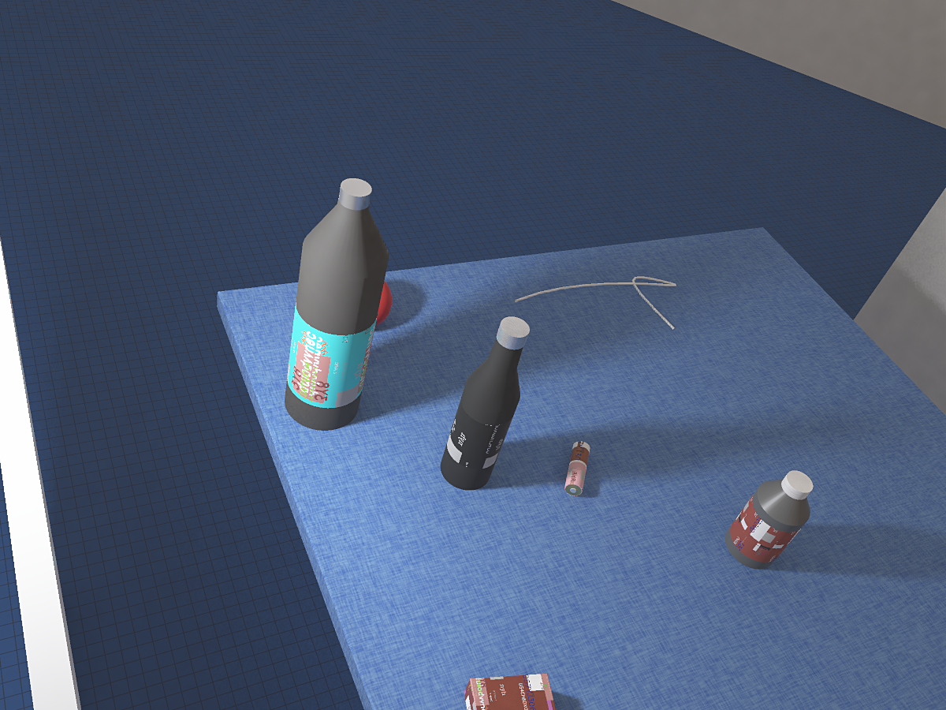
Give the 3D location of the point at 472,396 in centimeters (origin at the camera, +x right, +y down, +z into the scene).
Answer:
(0.0, 4.3, 94.5)

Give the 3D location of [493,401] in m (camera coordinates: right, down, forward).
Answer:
(0.022, 0.048, 0.937)

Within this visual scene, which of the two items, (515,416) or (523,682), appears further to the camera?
(515,416)

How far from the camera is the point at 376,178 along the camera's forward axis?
2569mm

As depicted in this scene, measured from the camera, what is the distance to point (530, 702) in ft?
2.754

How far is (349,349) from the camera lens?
96.6 cm

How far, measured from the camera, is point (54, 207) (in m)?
2.181

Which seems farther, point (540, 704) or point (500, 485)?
point (500, 485)

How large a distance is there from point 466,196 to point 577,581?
1.778m

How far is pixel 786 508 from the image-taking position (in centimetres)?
98.6

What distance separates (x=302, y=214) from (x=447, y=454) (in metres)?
1.500

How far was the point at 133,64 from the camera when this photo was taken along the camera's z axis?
271.0 centimetres

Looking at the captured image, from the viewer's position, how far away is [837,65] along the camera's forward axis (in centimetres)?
374.1

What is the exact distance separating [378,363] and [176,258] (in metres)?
1.186

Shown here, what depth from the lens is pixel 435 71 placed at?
3.101 meters

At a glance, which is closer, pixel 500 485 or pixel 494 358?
pixel 494 358

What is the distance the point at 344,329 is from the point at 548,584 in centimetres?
34.8
